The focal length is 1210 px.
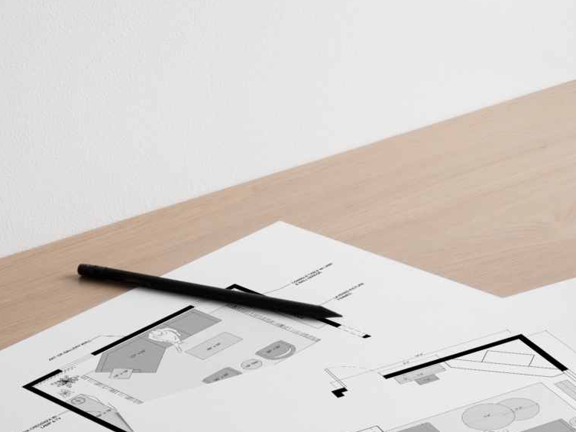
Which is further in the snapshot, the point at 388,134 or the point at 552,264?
the point at 388,134

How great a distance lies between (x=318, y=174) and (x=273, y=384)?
1.18 ft

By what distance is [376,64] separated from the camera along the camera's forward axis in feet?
3.78

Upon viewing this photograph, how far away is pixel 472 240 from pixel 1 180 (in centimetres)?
39

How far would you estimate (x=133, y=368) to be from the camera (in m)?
0.84

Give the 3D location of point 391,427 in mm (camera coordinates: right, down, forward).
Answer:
(63, 128, 735)

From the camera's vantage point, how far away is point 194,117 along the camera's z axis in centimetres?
108

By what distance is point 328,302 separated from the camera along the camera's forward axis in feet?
2.92

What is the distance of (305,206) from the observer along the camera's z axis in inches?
41.6

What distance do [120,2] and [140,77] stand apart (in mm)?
67

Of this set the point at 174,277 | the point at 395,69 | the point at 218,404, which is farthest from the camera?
the point at 395,69

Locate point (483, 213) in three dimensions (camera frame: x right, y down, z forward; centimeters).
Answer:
(16, 0, 100)

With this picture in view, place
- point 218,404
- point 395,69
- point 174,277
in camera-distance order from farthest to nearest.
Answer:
point 395,69
point 174,277
point 218,404

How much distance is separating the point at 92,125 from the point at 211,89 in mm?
110

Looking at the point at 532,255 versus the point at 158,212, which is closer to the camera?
the point at 532,255

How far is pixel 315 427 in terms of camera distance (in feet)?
2.44

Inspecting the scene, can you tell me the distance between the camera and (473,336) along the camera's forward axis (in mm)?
819

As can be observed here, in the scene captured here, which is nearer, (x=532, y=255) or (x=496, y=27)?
(x=532, y=255)

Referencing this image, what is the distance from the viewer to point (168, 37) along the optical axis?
105 centimetres

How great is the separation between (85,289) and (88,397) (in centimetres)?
16

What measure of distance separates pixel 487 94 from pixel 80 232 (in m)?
0.43

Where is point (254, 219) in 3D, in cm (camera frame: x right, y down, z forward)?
(-3, 0, 104)

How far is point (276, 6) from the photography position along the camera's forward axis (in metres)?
1.08
